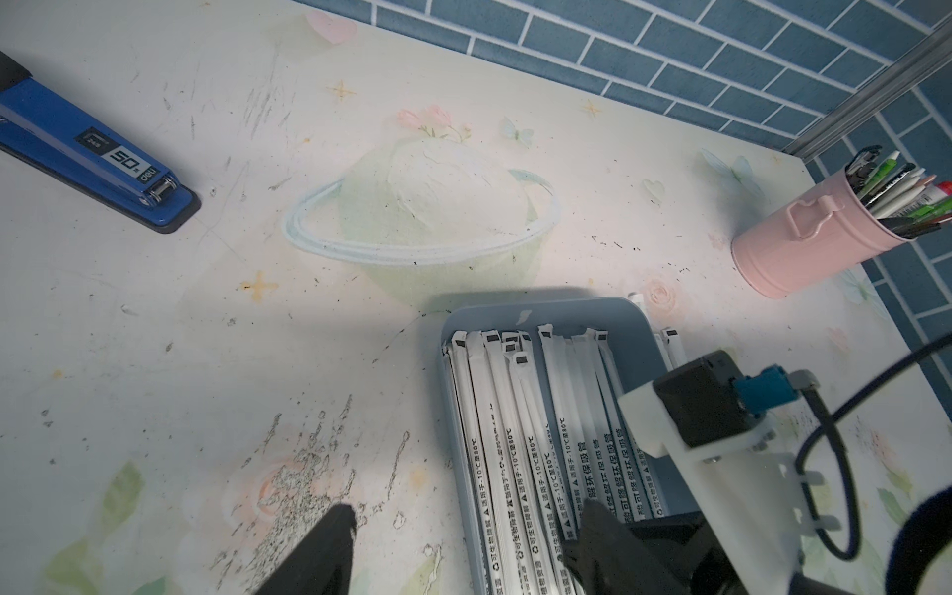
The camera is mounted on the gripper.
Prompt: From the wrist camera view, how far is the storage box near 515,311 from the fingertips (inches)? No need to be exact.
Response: roughly 7 inches

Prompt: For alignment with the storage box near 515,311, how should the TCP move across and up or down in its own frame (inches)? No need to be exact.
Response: 2 inches to the right, then 1 inch down

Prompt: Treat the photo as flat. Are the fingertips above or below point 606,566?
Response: above

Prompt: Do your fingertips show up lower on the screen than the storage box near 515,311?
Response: yes

